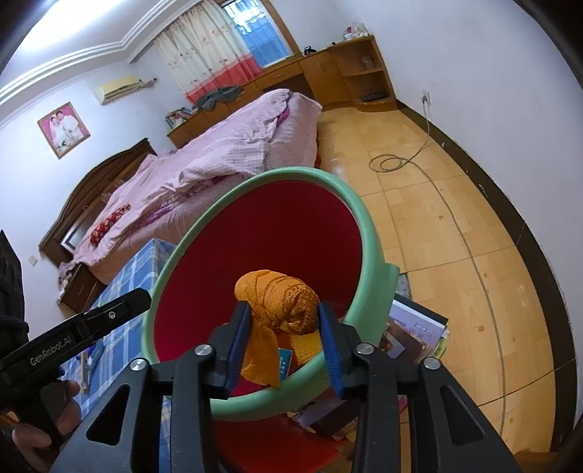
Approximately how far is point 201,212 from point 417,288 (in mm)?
823

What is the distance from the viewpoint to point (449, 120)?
830 millimetres

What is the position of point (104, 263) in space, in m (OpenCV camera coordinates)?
(-1.321, 0.108, 1.248)

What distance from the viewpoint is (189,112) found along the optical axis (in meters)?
2.922

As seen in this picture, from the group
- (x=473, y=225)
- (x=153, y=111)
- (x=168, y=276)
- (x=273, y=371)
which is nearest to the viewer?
(x=273, y=371)

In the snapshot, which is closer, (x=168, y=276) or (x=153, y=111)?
(x=168, y=276)

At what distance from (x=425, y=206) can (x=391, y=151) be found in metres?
0.605

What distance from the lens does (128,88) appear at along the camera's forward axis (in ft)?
6.687

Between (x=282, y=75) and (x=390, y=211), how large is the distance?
2443mm

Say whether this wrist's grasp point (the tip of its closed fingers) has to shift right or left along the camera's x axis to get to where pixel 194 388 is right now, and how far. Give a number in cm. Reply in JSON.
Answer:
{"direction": "left", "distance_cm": 2.9}

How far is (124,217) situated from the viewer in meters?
1.155

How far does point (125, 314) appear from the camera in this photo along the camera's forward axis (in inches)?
4.84

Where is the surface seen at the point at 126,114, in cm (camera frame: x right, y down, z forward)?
(-229.9, -194.9, 219.0)

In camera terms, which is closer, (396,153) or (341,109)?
(396,153)

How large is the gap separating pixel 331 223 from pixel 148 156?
122.18 inches

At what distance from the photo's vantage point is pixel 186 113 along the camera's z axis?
2.894 metres

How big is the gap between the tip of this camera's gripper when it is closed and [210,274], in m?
0.188

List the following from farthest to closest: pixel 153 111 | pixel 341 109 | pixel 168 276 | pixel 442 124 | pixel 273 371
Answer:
pixel 153 111 > pixel 341 109 > pixel 442 124 > pixel 168 276 > pixel 273 371

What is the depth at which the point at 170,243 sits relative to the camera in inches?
18.71

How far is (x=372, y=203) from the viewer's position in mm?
1023

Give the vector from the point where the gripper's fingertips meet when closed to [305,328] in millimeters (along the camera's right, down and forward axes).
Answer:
(9, 4, -19)

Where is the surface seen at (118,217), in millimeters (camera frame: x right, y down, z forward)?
(-1204, -229, 1286)

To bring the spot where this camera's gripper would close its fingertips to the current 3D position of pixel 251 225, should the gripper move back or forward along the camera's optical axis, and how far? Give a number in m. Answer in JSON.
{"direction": "forward", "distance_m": 0.158}

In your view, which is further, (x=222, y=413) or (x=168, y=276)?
(x=168, y=276)

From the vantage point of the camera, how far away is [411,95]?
47.41 inches

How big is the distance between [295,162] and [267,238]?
701mm

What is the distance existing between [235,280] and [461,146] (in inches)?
48.85
